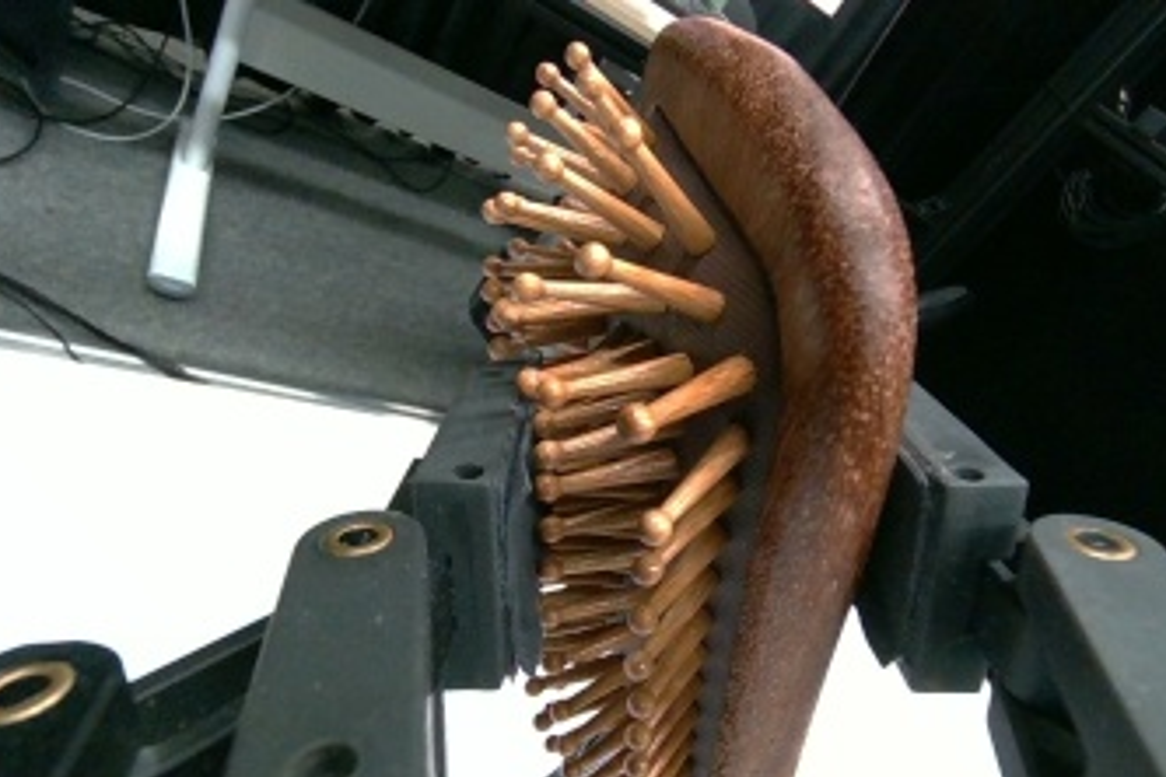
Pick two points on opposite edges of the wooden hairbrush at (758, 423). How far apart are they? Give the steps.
True size ≈ 4.1 cm
Endpoints: (536, 451), (901, 406)
Size in the image = √((901 - 536)² + (451 - 406)²) = 368 px
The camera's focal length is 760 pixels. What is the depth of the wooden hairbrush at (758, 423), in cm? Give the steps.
Depth = focal length × true size / size in the image = 760 × 4.1 / 368 = 8.5 cm
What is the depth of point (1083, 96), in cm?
114.7
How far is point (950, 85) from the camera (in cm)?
137.2
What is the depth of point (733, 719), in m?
0.092
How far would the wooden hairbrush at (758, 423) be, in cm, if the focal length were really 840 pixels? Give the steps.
Depth = focal length × true size / size in the image = 840 × 4.1 / 368 = 9.4 cm
